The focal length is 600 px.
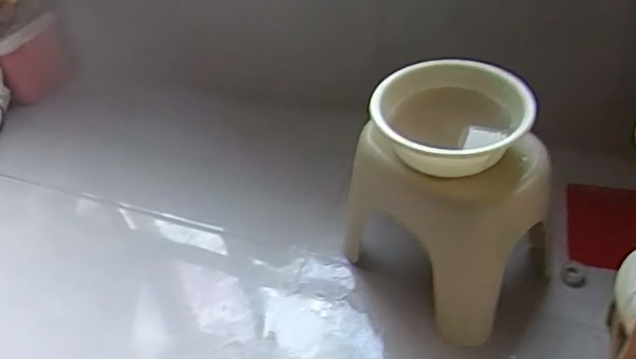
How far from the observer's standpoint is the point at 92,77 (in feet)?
5.511

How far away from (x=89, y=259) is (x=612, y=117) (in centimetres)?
113.6

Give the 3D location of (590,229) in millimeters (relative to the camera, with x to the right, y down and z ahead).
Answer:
(559, 102, 1221)

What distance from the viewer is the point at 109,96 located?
5.473ft

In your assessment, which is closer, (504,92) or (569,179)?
(504,92)

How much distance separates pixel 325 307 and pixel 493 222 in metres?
0.408

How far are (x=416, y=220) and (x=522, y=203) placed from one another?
0.171 metres

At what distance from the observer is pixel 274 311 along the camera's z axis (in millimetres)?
1191

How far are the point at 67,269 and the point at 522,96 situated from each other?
1.008 metres

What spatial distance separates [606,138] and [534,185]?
0.417 m

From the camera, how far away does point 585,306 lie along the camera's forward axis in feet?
3.325

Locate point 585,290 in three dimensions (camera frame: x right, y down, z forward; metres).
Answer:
(0.464, 0.191, 1.032)

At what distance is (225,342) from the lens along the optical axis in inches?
40.67

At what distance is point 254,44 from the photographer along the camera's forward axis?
152.1 centimetres

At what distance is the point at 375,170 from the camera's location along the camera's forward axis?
3.360 ft

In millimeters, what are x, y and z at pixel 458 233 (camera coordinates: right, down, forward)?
(215, 81, 909)

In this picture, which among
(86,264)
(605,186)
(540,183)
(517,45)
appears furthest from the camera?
(517,45)

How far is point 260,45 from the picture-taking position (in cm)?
151.2

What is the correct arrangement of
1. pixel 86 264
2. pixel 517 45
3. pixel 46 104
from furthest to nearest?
pixel 46 104, pixel 517 45, pixel 86 264

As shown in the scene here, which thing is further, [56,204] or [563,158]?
[56,204]

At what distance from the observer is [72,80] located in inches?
65.52

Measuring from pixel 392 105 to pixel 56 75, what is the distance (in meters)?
1.109

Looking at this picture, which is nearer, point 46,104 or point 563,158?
point 563,158
